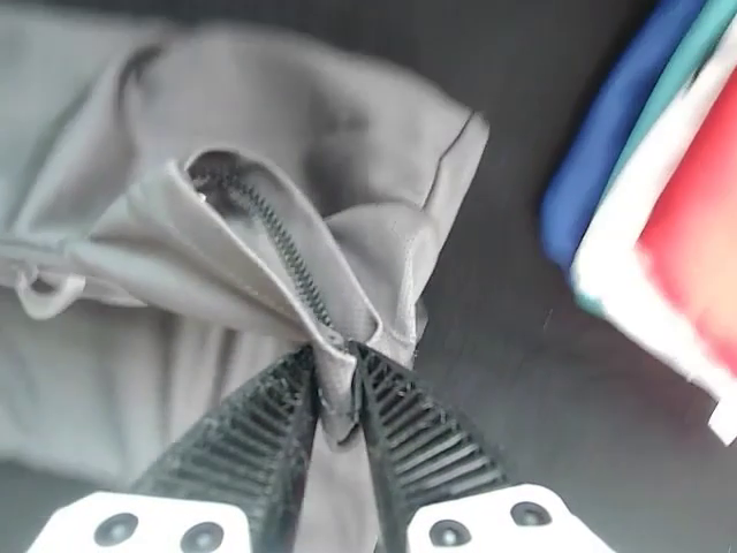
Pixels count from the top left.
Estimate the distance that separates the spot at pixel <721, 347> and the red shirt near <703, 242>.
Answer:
about 0.039 metres
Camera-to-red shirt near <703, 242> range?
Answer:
about 0.187 metres
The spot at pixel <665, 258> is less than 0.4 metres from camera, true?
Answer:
yes
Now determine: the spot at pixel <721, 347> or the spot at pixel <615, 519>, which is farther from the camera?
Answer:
the spot at pixel <615, 519>
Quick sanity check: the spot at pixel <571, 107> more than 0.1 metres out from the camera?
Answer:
yes
